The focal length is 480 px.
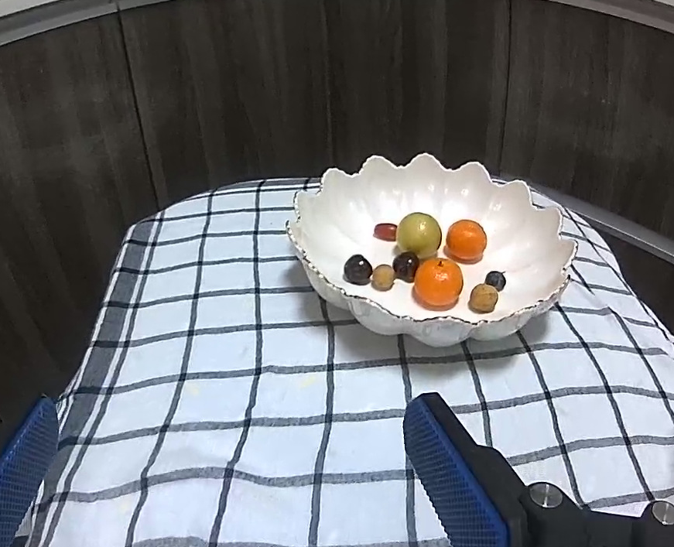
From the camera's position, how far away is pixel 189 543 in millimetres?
250

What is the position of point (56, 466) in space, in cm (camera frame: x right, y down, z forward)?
(-19.3, 14.2, 27.6)

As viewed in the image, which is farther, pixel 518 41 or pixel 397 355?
pixel 518 41

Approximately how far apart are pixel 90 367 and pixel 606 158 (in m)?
0.750

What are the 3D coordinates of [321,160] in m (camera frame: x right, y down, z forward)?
(-0.029, -0.244, 1.012)

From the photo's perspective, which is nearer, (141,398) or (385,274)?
(141,398)

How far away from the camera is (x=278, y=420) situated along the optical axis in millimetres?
338

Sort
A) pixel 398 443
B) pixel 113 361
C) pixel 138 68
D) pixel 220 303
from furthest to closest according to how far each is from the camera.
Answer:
pixel 138 68
pixel 220 303
pixel 113 361
pixel 398 443

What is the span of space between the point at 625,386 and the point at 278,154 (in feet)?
2.406

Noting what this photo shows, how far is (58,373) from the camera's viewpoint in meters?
0.673

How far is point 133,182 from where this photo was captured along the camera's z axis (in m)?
0.664

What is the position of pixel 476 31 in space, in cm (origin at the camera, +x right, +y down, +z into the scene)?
(24.6, -38.5, 68.4)

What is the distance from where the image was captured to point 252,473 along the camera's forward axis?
29.9 cm

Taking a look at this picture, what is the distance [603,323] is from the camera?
1.362 ft

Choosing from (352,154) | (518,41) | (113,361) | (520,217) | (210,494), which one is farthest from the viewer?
(352,154)

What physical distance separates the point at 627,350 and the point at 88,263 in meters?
0.710

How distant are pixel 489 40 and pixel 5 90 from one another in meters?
0.713

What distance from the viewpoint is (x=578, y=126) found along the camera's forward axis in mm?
658

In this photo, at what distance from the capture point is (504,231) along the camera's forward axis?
0.510 meters

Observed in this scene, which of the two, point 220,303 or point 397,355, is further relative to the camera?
point 220,303

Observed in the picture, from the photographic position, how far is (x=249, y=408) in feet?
1.135

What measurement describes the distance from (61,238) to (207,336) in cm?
35.5

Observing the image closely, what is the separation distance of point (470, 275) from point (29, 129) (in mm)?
559
